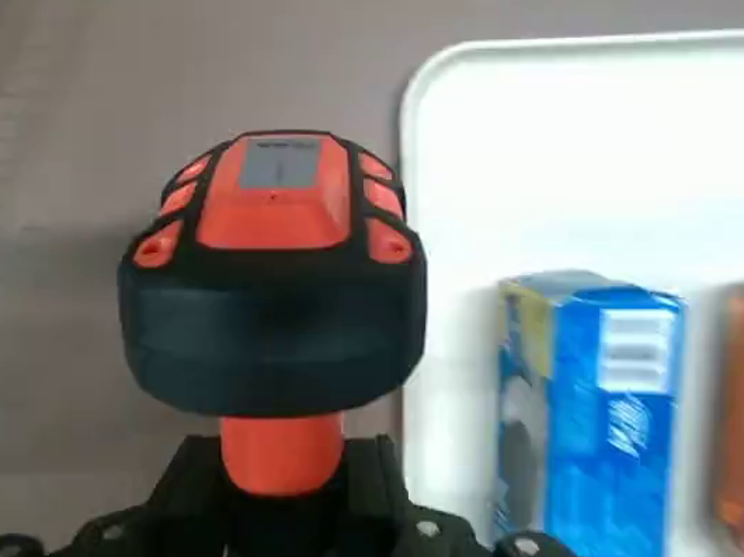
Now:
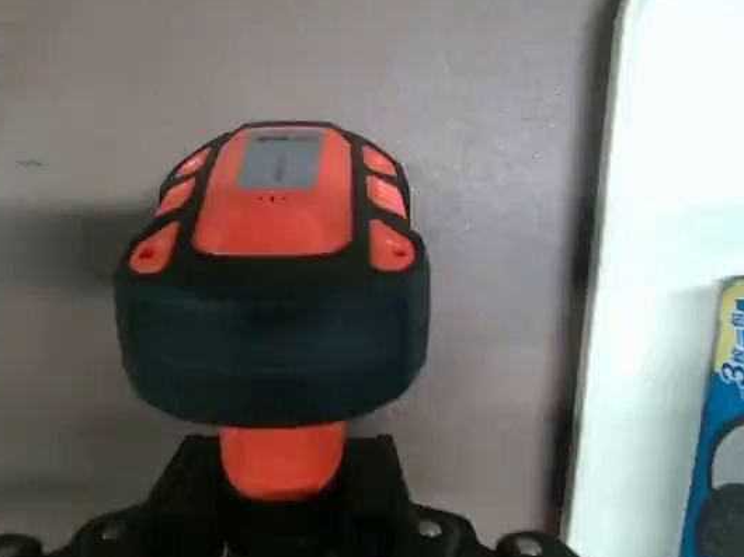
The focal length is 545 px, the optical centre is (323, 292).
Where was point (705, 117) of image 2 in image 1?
[474, 174]
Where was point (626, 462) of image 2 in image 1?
[447, 419]
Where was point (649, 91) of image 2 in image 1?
[433, 159]
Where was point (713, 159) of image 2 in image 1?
[483, 202]
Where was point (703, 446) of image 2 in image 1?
[501, 409]
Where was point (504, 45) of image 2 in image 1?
[331, 134]
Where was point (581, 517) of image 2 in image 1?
[419, 460]
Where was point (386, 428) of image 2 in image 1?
hidden
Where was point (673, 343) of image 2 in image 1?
[470, 332]
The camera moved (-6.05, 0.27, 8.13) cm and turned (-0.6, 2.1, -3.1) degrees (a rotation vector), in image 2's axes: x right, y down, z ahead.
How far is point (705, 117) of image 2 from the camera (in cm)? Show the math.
Match in image 1: (474, 174)
Lens distortion: small
Corrected for the turn = (474, 174) rotated by (0.6, -2.1, 3.1) degrees = (459, 177)
Parallax in x = 459 - 705 = -246 px
Pixels from centre = 459 - 323 = 136 px
Depth = (focal length · move right - pixels from centre · move ahead) / parallax = (545 · (-6.05) - 136 · 8.13) / (-246) = (-3297.25 - 1105.68) / (-246) = -4402.93 / (-246) = 17.9 cm
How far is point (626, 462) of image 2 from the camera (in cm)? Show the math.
Match in image 1: (447, 419)
Lens distortion: small
Corrected for the turn = (447, 419) rotated by (0.6, -2.1, 3.1) degrees = (419, 418)
Parallax in x = 419 - 626 = -207 px
Pixels from centre = 419 - 323 = 96 px
Depth = (focal length · move right - pixels from centre · move ahead) / parallax = (545 · (-6.05) - 96 · 8.13) / (-207) = (-3297.25 - 780.48) / (-207) = -4077.73 / (-207) = 19.7 cm
